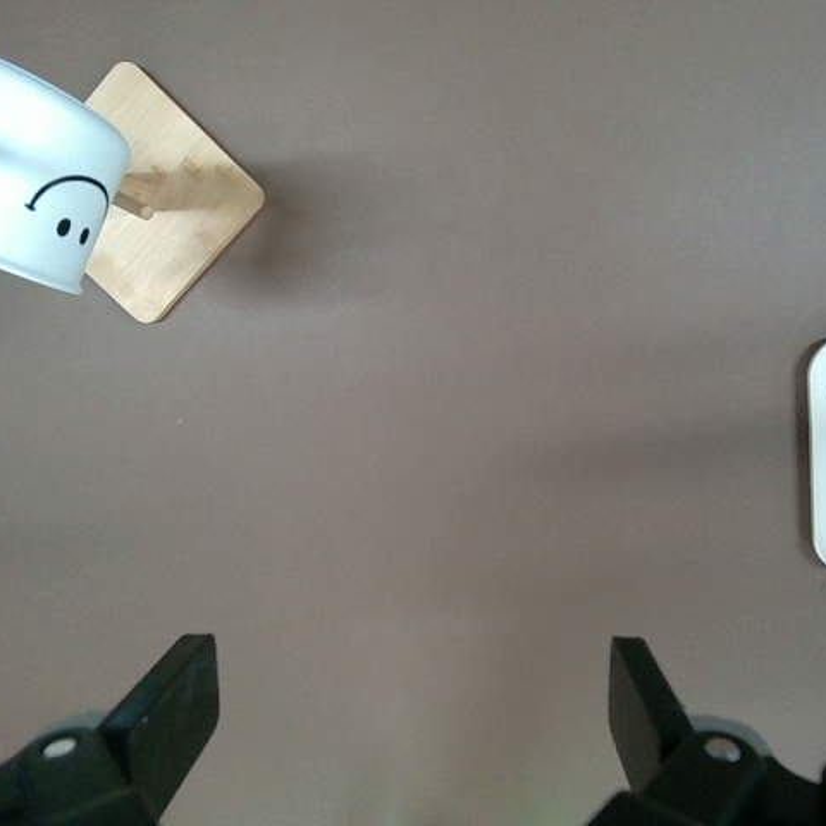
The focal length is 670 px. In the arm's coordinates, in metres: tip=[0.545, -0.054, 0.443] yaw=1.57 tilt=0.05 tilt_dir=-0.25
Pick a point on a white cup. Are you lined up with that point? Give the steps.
White cup: pixel (21, 207)
Where the gripper would land: (452, 420)
Offset right in the picture ≈ -0.192 m
Offset up in the picture ≈ 0.143 m
Picture right, in the arm's axes = (cos(yaw), sin(yaw)) = (cos(1.57), sin(1.57)) = (0.001, 1.000)
Picture up, in the arm's axes = (-sin(yaw), cos(yaw)) = (-1.000, 0.001)
Move = offset right × picture right + offset up × picture up = -0.192 × (0.001, 1.000) + 0.143 × (-1.000, 0.001) = (-0.143, -0.192) m
Goal = tip + move = (0.545, -0.054) + (-0.143, -0.192) = (0.402, -0.246) m
Length of the move = √((-0.143)² + (-0.192)²) = 0.239 m
Lined up (within 0.02 m)? 0.239 ≥ 0.02, so no
